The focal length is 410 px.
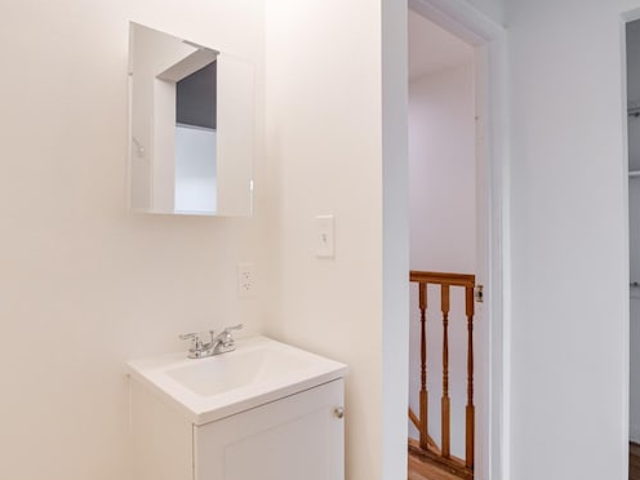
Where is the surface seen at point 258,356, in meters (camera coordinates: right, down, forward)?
(-0.21, 0.39, 1.37)

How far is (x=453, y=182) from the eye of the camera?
3.28 m

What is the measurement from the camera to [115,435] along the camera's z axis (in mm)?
1209

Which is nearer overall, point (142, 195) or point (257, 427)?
point (257, 427)

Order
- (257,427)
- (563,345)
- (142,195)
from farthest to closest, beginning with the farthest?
(563,345) → (142,195) → (257,427)

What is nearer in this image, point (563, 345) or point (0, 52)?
point (0, 52)

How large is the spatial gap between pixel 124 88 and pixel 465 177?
2624 mm

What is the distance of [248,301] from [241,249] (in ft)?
0.64

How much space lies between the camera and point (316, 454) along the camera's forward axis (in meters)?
1.14

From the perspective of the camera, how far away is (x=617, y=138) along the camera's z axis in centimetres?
164

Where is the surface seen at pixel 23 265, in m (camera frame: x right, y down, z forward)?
(-0.78, 0.07, 1.06)

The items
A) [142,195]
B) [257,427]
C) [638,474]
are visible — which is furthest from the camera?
[638,474]

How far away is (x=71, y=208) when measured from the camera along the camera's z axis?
1.14m

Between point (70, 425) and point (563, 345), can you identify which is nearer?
point (70, 425)

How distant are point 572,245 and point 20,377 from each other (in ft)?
6.61

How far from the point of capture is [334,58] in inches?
51.8

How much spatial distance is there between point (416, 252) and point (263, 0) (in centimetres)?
246

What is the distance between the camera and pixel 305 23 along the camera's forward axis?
141 cm

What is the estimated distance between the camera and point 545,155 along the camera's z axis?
6.03 feet

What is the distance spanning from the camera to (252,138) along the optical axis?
4.76ft

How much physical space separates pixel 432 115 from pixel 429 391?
2.26 meters

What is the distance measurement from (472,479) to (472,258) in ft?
5.03

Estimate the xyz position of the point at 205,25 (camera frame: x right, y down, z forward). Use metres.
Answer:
(-0.40, -0.75, 1.41)
